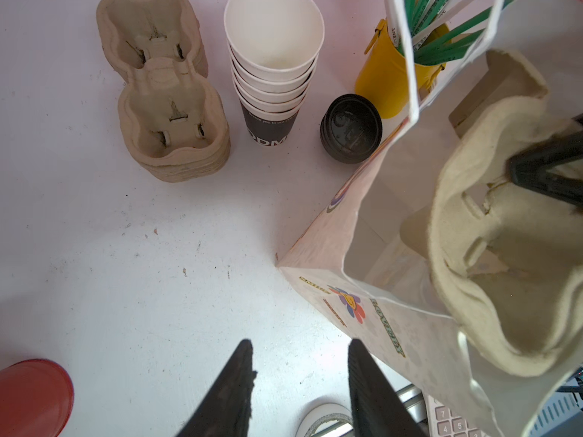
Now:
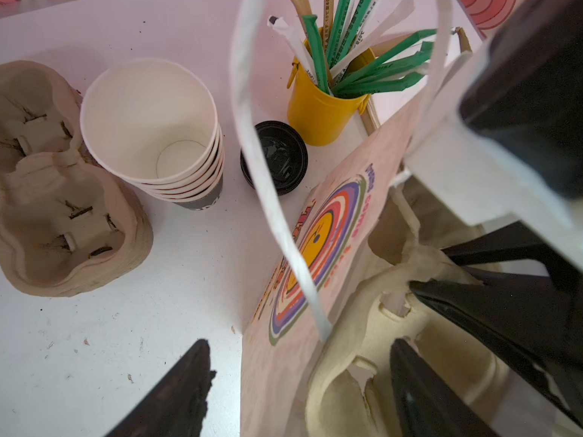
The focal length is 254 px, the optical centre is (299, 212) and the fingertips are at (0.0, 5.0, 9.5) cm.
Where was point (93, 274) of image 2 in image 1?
[188, 157]
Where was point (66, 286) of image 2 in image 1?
[166, 161]
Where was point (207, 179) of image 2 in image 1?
[296, 99]
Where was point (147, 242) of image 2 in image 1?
[225, 155]
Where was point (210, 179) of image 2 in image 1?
[297, 101]
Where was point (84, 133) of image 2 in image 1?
[225, 27]
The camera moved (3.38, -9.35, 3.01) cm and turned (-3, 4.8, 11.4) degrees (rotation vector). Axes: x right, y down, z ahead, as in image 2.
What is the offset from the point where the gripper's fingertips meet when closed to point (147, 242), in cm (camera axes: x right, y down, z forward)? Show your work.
Match in image 1: (225, 155)
Lens distortion: small
Corrected for the turn = (225, 155) rotated by (3, -4.8, -11.4) degrees = (189, 158)
Parallax in y = 158 - 242 = -84 px
Pixels from centre = 158 - 212 = -54 px
Depth = (focal length · move down - pixels from centre · move ahead) / parallax = (254 · (-9.35) - (-54) · 3.01) / (-84) = (-2374.9 - (-162.54)) / (-84) = -2212.36 / (-84) = 26.3 cm
Right of the camera ≈ -15.8 cm
Down from the camera ≈ 2.9 cm
Offset = (right, down, depth) - fingertips = (-15.8, 2.9, 26.3) - (0.0, 5.0, 9.5) = (-15.8, -2.1, 16.8) cm
Between the fingers? no
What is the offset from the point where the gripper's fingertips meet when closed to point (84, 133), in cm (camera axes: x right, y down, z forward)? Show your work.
Match in image 1: (225, 27)
Lens distortion: small, but non-square pixels can throw off triangulation
Depth by eye ≈ 16.6 cm
Right of the camera ≈ -14.1 cm
Down from the camera ≈ -4.9 cm
Offset = (right, down, depth) - fingertips = (-14.1, -4.9, 16.6) - (0.0, 5.0, 9.5) = (-14.1, -9.9, 7.1) cm
Between the fingers? no
